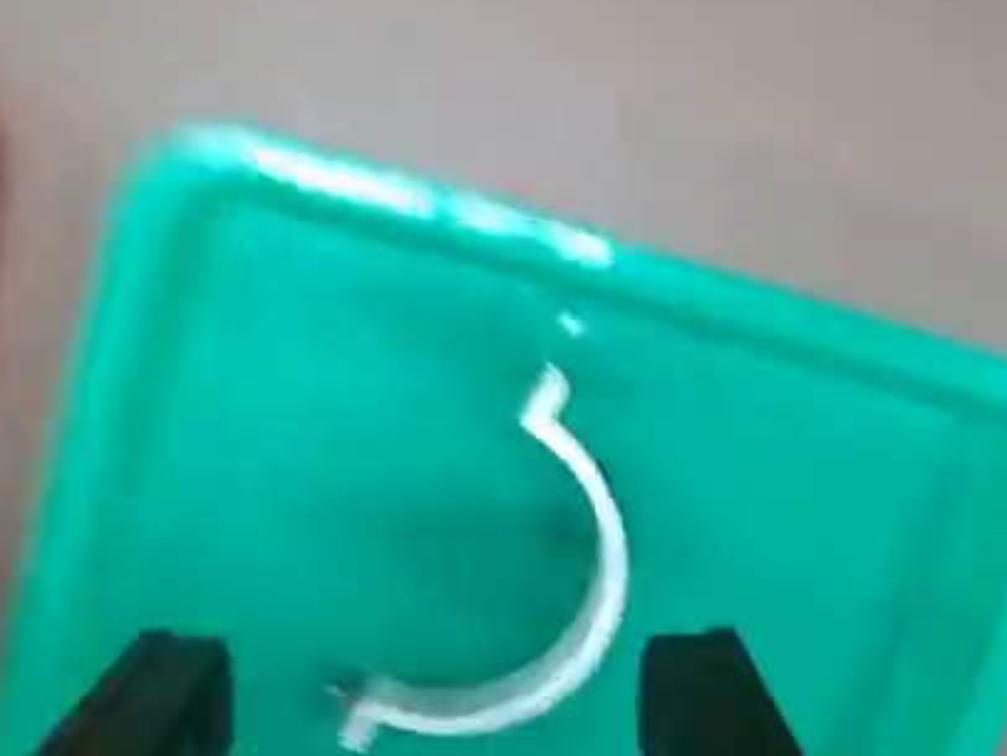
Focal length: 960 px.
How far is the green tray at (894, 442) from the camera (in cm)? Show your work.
Physical span ≈ 32.9 cm
Opposite edges: (57, 457), (1000, 742)
Span in the image = √((1000 − 57)² + (742 − 457)²) = 985 px
Distance = focal length × physical span / span in the image = 960 × 32.9 / 985 = 32.1 cm
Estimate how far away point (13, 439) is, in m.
0.332
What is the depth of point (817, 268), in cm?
33.1
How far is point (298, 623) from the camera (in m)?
0.343
